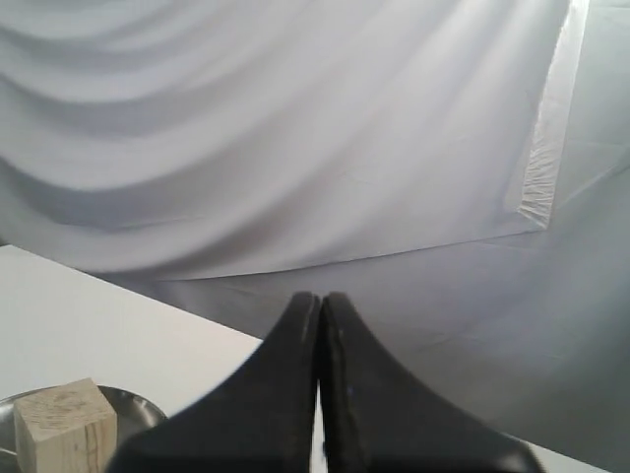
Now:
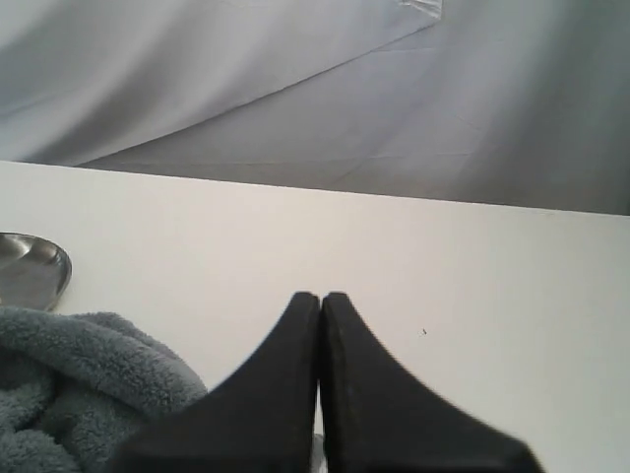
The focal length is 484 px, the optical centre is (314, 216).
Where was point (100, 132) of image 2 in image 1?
[214, 257]
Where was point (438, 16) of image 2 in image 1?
[545, 226]
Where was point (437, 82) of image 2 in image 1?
[537, 282]
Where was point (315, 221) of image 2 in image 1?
hidden
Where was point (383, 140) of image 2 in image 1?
[474, 323]
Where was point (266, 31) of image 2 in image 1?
[377, 204]
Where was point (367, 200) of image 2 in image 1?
hidden
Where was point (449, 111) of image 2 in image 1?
[546, 312]
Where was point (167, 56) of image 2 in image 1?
[287, 208]
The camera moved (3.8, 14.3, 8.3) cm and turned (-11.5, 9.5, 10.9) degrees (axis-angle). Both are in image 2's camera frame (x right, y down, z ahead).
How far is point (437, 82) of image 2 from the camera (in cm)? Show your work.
Same point in image 1: (537, 282)
Lens distortion: small
Without the rotation = (537, 282) rotated by (11.5, -9.5, -10.9) degrees = (445, 150)
Shift in y = 150 - 82 = 68 px
Pixels from centre = 150 - 216 = -66 px
Depth = (focal length * move down - pixels from centre * move ahead) / shift = (484 * 14.3 - (-66) * 8.3) / 68 = (6921.2 - (-547.8)) / 68 = 7469 / 68 = 109.8 cm
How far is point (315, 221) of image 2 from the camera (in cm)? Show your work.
Same point in image 1: hidden, so can't triangulate
Depth by eye ≈ 63.6 cm
